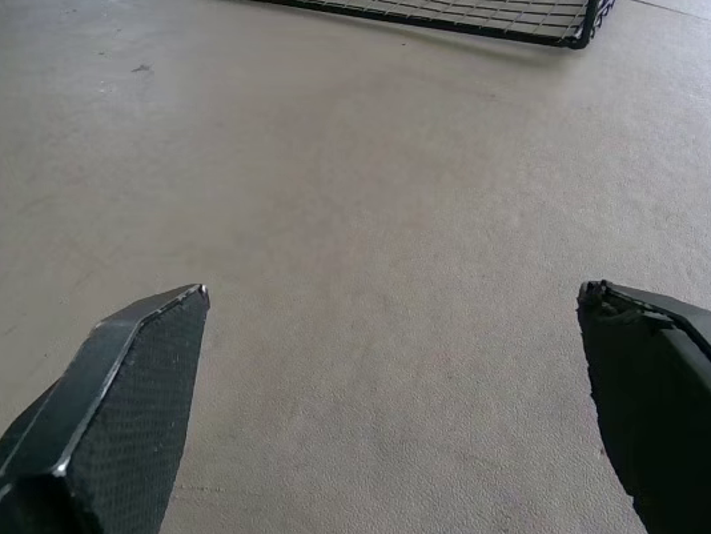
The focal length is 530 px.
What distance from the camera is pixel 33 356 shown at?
0.13 metres

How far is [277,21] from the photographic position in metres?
0.27

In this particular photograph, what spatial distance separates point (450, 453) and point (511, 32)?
0.20 meters

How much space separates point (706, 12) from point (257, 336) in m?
0.26

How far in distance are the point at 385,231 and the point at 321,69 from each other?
10.7cm

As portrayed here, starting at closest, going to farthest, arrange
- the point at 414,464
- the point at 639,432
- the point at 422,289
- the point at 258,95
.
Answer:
the point at 639,432 → the point at 414,464 → the point at 422,289 → the point at 258,95

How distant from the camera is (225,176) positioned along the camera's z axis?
18.2cm

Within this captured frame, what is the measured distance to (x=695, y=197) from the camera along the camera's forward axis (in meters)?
0.16

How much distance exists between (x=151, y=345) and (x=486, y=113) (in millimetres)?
162

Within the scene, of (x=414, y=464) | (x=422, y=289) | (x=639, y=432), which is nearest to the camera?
(x=639, y=432)

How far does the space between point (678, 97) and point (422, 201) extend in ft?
0.37

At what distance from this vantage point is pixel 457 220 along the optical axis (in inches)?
6.33

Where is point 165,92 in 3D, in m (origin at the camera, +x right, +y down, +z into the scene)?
(-0.084, -0.077, 0.224)

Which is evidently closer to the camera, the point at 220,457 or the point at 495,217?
the point at 220,457

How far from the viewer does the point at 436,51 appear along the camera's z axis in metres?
0.24

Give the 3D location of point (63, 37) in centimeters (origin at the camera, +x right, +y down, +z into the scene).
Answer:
(-15.9, -12.5, 27.3)

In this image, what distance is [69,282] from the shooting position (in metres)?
0.15

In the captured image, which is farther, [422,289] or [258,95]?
[258,95]

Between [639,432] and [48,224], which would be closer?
[639,432]

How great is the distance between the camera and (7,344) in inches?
5.40

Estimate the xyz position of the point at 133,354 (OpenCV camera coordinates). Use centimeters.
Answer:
(-3.0, 1.2, 6.9)

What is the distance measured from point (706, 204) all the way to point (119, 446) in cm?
16.7

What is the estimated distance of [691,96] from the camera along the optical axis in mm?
196
